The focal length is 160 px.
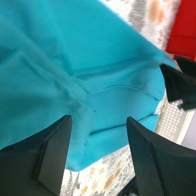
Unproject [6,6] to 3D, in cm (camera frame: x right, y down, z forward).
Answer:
(-6.1, -6.0, 10.6)

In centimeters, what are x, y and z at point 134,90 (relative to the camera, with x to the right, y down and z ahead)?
(7.7, -1.7, 34.3)

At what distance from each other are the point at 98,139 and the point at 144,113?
0.673ft

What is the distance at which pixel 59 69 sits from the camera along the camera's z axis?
0.155 metres

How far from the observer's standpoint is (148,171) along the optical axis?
0.078m

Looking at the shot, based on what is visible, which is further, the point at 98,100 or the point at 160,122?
the point at 160,122

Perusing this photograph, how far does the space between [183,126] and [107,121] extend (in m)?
0.392

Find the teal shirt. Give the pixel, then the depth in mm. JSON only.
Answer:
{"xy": [53, 61], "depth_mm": 148}

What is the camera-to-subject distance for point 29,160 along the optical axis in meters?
0.062

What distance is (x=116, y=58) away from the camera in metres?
0.250

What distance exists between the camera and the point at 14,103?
13.8 cm

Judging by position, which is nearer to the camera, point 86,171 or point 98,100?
point 98,100

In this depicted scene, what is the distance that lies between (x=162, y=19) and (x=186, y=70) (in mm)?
120

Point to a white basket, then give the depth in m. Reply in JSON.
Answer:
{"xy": [174, 118], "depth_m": 0.579}

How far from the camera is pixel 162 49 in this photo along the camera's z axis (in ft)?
1.306

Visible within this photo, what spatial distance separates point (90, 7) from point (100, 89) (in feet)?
0.344

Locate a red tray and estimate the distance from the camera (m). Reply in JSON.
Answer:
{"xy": [188, 29], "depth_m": 0.375}

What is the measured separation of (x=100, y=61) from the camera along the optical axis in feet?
0.730

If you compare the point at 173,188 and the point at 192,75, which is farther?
the point at 192,75

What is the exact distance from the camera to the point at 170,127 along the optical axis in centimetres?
59.5
